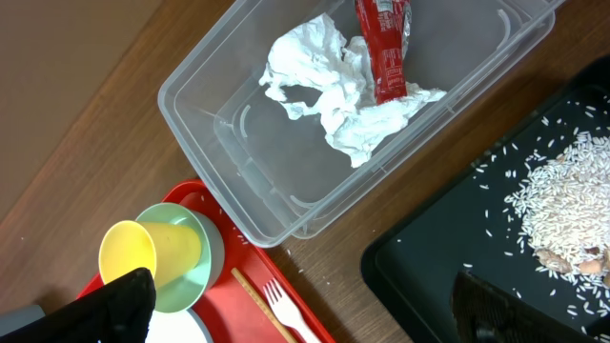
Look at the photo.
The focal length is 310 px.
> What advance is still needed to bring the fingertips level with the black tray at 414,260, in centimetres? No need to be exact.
16 centimetres
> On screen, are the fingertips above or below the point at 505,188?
Below
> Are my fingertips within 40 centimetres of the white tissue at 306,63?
Yes
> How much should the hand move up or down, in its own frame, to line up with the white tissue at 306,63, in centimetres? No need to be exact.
4 centimetres up
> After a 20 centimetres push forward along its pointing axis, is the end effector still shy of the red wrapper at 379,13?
Yes
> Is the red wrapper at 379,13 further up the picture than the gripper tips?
Yes
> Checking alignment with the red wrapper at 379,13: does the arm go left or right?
Right
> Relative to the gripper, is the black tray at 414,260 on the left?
No
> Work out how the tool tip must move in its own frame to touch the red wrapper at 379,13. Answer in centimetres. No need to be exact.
7 centimetres right, 9 centimetres up, 26 centimetres forward
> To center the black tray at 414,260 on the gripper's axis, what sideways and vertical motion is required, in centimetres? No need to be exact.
11 centimetres right, 13 centimetres down
